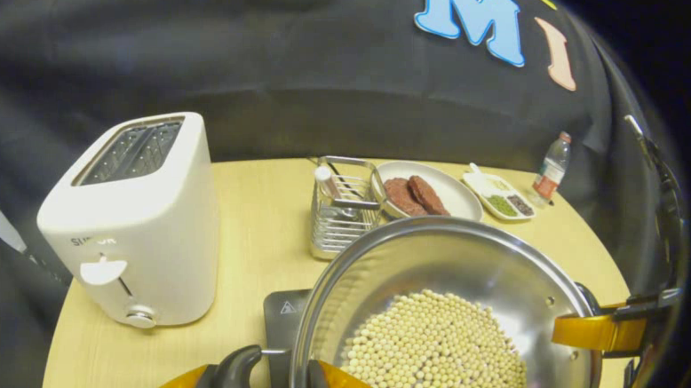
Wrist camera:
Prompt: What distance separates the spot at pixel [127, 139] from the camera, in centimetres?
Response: 25.9 cm.

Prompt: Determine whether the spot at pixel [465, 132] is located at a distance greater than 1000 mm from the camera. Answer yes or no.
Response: No.

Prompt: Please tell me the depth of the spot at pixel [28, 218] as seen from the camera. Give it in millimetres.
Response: 385 mm.

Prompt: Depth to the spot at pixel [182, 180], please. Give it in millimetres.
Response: 184 mm.

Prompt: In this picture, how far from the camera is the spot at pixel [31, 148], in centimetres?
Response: 32.2 cm.

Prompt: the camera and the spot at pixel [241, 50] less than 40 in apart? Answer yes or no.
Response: Yes.

